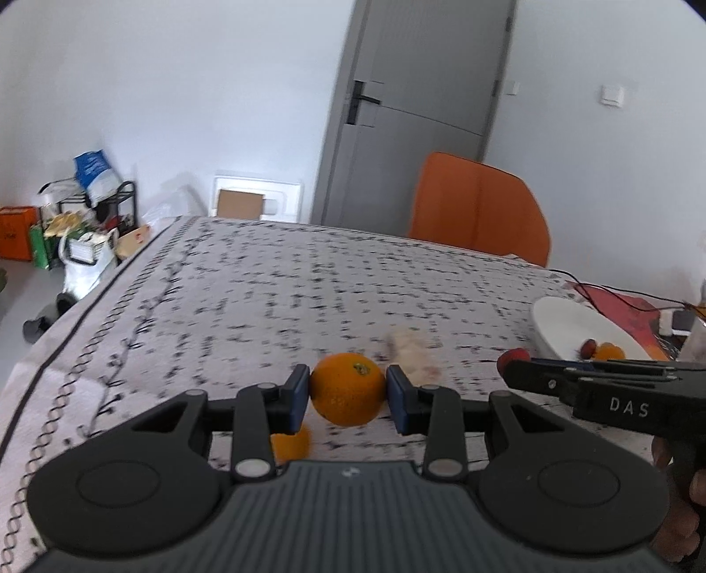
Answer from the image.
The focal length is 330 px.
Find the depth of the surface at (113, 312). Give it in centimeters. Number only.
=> 22.3
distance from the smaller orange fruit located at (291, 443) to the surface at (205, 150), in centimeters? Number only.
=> 160.1
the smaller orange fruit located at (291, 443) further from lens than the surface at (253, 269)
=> no
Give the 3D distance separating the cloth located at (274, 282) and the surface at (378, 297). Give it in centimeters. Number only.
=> 10.4
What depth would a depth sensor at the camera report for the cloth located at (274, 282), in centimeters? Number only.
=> 31.7
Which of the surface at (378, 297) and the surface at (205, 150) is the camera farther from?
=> surface at (205, 150)
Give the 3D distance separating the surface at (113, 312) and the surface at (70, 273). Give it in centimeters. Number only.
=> 140.9
